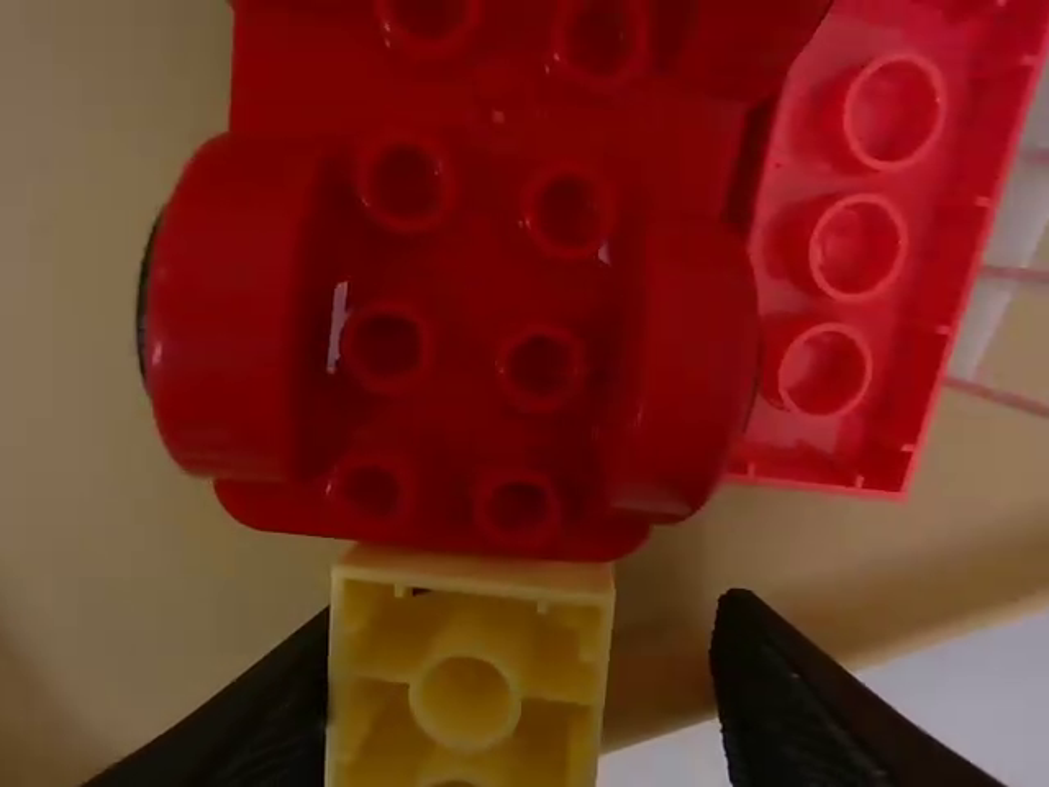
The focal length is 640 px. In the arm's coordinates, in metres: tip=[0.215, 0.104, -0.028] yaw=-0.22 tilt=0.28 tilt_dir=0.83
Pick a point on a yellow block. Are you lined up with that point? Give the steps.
Yellow block: pixel (463, 697)
Going straight down, the gripper lands at: (541, 632)
Offset right in the image: about -0.013 m
Offset up in the image: about 0.007 m, ignoring height (the point only appears below the landing spot because of the viewpoint)
Image right, in the arm's axes = (cos(yaw), sin(yaw)) = (cos(-0.22), sin(-0.22)) = (0.976, -0.218)
Image up, in the arm's axes = (-sin(yaw), cos(yaw)) = (0.218, 0.976)
Move = offset right * image right + offset up * image up = -0.013 * (0.976, -0.218) + 0.007 * (0.218, 0.976) = (-0.011, 0.010) m
Goal = tip + move = (0.215, 0.104) + (-0.011, 0.010) = (0.204, 0.114) m
Length of the move = sqrt((-0.011)^2 + 0.010^2) = 0.015 m
Lined up (within 0.02 m)? 0.015 < 0.02, so yes
